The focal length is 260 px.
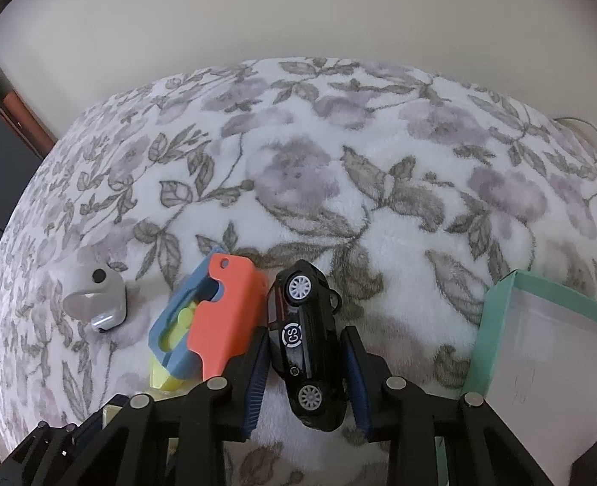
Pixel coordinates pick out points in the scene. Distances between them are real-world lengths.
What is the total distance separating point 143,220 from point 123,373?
11.8 centimetres

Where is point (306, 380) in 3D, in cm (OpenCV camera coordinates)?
(0.3, 5.2, 9.0)

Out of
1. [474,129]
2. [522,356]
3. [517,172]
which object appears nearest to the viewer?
[522,356]

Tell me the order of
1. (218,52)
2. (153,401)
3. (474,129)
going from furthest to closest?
1. (218,52)
2. (474,129)
3. (153,401)

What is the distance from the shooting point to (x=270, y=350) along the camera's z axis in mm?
106

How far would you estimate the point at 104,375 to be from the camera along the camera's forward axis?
5.22 inches

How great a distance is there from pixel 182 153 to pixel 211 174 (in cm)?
5.5

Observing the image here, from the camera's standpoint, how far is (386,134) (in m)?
0.178

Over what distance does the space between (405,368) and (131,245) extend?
20.5 centimetres

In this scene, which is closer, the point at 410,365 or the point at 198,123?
the point at 410,365

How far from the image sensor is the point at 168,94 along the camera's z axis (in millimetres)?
308

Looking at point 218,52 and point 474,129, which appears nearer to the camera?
point 474,129

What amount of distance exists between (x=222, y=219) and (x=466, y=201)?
156 millimetres

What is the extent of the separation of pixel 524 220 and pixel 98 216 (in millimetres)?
363

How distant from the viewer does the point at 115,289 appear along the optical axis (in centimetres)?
13.9

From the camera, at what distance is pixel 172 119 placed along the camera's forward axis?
25.9 cm

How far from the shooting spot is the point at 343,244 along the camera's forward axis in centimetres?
14.4

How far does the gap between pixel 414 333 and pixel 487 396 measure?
5.4 cm

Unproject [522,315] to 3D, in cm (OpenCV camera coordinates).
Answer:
(12.2, 3.6, 10.0)

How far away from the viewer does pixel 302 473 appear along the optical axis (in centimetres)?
9.2

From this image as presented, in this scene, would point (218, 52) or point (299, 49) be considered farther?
point (218, 52)

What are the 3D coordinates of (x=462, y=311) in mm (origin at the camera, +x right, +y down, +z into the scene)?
(85, 34, 114)

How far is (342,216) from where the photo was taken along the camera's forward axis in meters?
0.152
